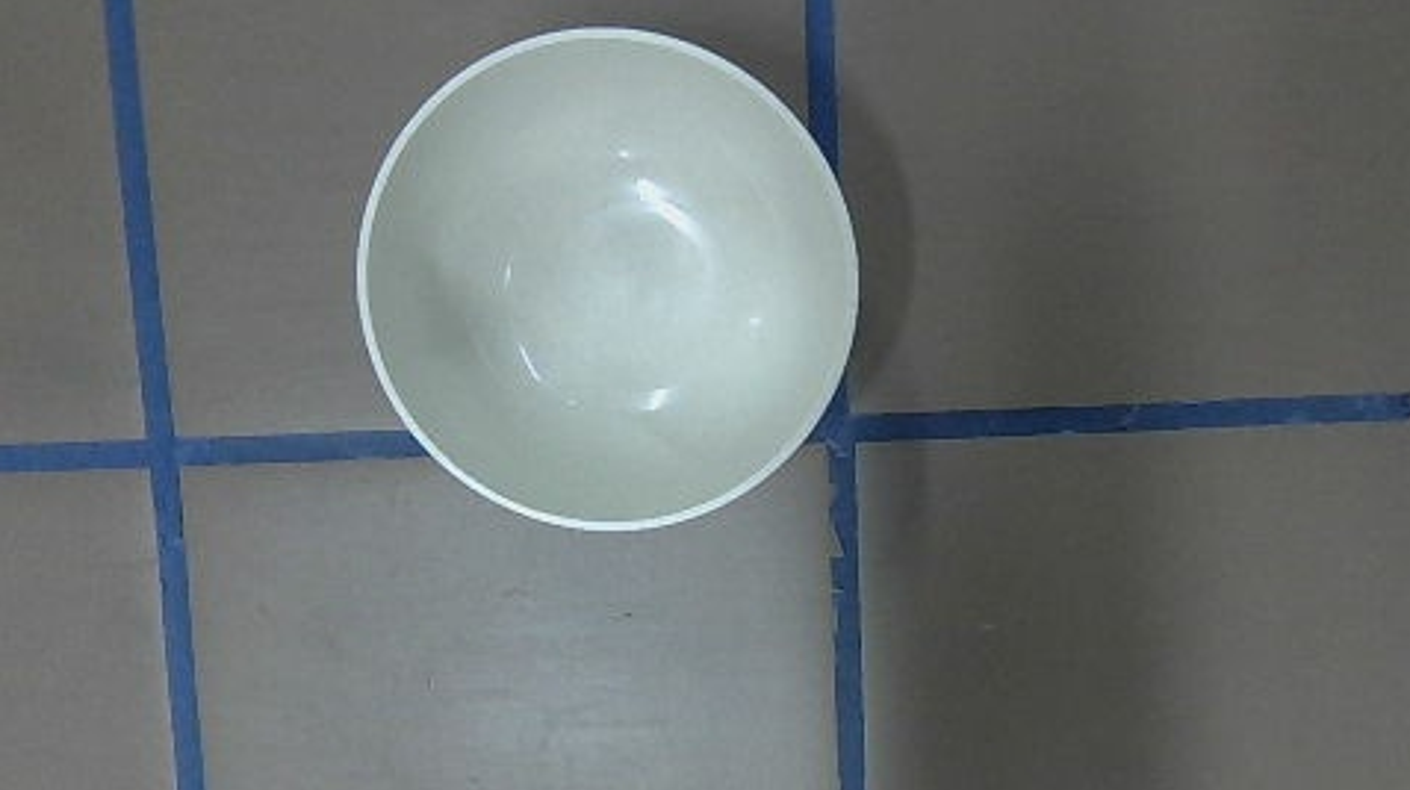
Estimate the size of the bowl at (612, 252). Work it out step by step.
Actual span ≈ 15.1 cm
Opposite edges: (607, 30), (607, 529)
Span in the image = 529 − 30 = 499 px
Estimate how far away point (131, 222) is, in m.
0.478
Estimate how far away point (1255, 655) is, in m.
0.498
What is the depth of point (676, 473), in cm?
45.3
